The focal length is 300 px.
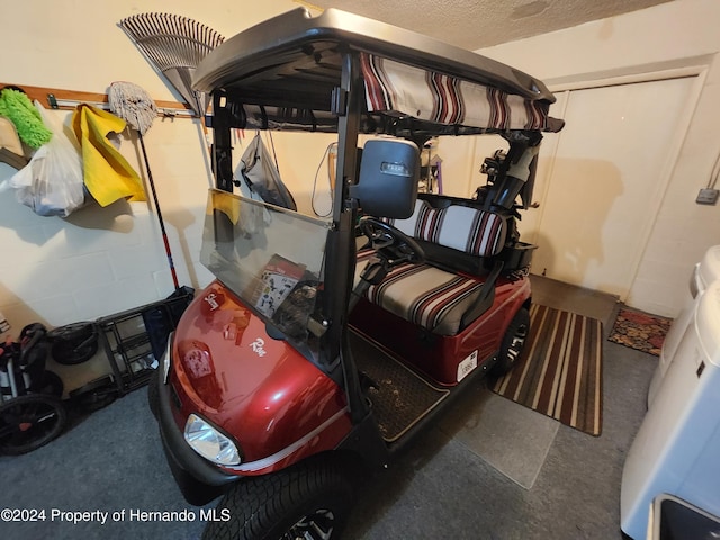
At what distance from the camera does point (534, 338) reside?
2633 millimetres

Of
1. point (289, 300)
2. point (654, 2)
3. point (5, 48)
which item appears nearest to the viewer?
point (289, 300)

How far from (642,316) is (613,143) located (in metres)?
1.77

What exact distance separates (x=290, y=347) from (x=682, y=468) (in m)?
1.47

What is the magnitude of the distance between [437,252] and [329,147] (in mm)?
1668

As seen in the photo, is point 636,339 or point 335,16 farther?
point 636,339

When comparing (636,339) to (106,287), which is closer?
(106,287)

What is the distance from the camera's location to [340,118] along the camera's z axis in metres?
0.84

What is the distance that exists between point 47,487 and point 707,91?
16.6 ft

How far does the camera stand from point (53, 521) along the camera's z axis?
1330 mm

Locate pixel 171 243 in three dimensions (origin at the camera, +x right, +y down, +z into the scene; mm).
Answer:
(-1386, -194, 2193)

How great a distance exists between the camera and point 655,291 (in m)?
2.92

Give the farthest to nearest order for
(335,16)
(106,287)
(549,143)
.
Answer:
(549,143) > (106,287) > (335,16)

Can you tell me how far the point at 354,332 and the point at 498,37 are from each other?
343cm

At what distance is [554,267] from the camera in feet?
12.3

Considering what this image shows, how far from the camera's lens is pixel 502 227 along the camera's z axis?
5.79 feet

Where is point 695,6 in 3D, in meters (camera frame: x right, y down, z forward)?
(2.58, -2.02, 2.29)

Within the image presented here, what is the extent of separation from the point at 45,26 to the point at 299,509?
2.53 m

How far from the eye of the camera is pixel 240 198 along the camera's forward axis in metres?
1.40

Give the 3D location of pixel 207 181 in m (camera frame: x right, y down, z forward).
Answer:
(-1.15, -0.67, 2.26)

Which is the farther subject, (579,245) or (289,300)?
(579,245)

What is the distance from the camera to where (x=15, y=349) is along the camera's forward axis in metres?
1.62

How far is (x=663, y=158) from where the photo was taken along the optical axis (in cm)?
279
